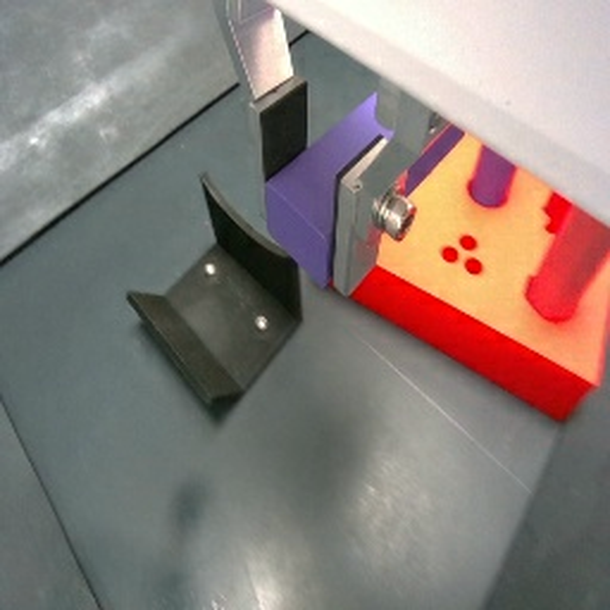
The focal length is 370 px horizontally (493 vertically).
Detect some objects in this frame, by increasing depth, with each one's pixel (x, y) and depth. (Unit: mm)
1. red cylinder: [580, 246], 237 mm
2. red block: [458, 282], 301 mm
3. purple cylinder: [489, 187], 325 mm
4. black metal bracket: [229, 315], 352 mm

